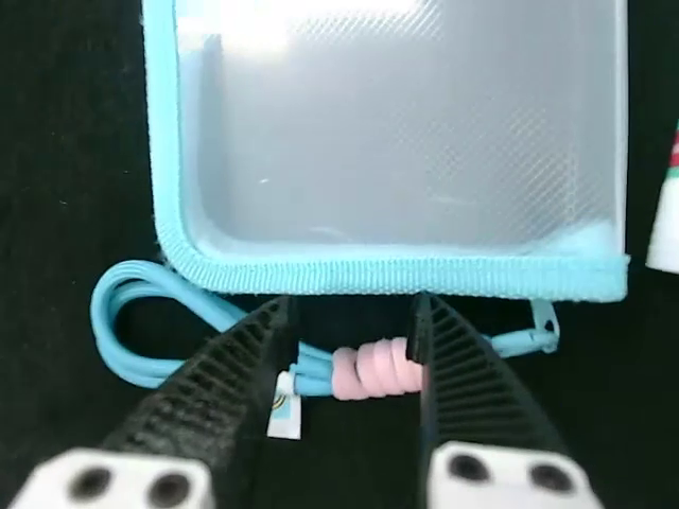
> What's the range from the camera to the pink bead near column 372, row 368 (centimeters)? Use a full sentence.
The range from the camera to the pink bead near column 372, row 368 is 14.7 cm.
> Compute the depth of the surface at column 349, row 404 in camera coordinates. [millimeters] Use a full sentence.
The surface at column 349, row 404 has a depth from the camera of 158 mm.
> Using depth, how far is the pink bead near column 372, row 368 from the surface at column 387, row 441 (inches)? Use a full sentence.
In the real scene, the pink bead near column 372, row 368 and the surface at column 387, row 441 are separated by 1.1 in, point to point.
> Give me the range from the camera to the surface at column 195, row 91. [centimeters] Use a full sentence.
Along the camera's viewing axis, the surface at column 195, row 91 is 16.3 cm out.
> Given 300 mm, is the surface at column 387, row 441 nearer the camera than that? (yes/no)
Yes
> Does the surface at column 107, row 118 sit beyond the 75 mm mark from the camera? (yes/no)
Yes
